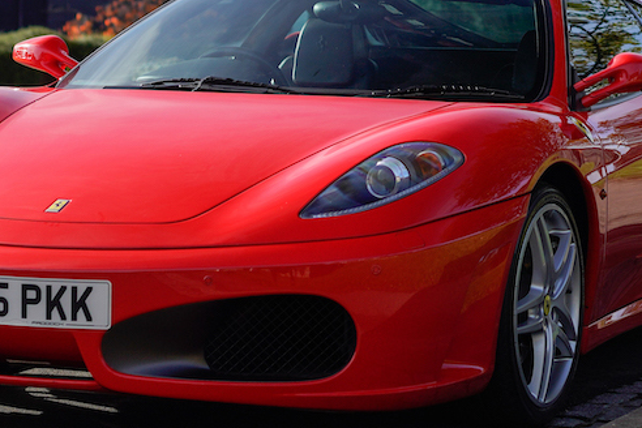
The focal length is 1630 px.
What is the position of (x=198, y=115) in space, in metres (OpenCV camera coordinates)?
(-0.37, -0.30, 4.89)

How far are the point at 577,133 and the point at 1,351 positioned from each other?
191 cm

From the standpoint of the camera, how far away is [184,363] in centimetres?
422

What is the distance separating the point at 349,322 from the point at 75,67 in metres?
2.10

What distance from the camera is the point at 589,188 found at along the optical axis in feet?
16.6

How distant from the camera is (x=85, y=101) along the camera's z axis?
5.21 metres

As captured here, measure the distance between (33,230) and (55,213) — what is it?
0.29 feet

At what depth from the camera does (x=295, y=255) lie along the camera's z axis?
164 inches

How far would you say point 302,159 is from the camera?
14.7ft

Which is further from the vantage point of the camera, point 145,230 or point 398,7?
point 398,7

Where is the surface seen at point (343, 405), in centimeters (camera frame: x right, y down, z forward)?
(6, 50, 427)

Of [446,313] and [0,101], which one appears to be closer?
[446,313]

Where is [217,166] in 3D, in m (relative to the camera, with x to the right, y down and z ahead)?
(-0.29, -0.13, 4.50)

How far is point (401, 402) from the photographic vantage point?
431cm

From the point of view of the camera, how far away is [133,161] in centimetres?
459

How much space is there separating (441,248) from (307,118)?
2.40 ft

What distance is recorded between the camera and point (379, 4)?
5.53m

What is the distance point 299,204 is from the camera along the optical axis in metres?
4.28

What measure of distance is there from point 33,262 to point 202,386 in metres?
0.54

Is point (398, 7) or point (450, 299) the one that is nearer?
point (450, 299)

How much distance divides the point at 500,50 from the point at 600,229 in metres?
0.69
